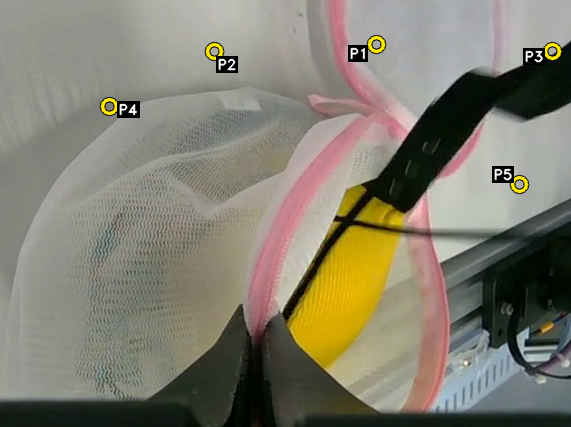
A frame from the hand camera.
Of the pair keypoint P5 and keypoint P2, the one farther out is keypoint P5.
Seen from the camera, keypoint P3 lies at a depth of 40.7 centimeters.
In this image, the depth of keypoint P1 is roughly 28.9 centimeters.
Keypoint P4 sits 20.3 centimeters from the camera.
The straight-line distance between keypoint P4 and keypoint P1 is 15.6 centimeters.
